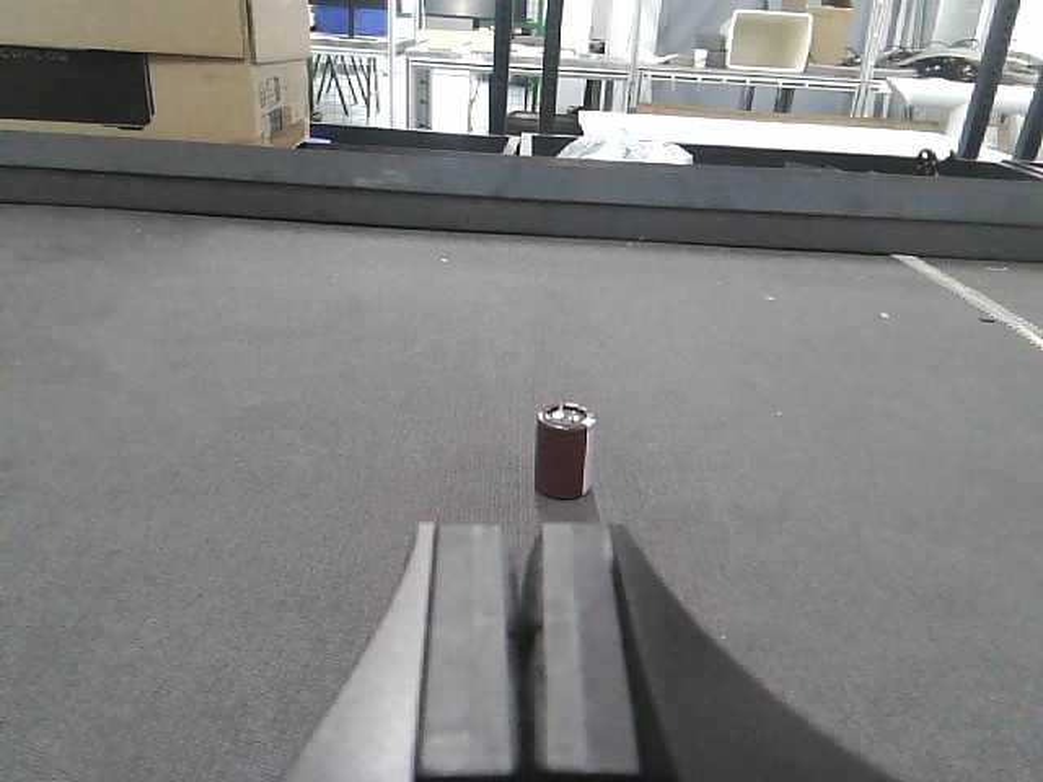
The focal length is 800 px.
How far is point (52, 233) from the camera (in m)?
0.78
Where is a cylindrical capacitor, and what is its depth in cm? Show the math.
Location: (563, 424)
Opposite edges: (562, 499), (567, 403)
Span in pixels = √((567 - 562)² + (499 - 403)²) = 96 px
Real span ≈ 5.0 cm
Depth = focal length × real span / span in pixels = 800 × 5.0 / 96 = 41.7 cm
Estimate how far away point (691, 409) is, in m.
0.51
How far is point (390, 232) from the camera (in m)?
0.86
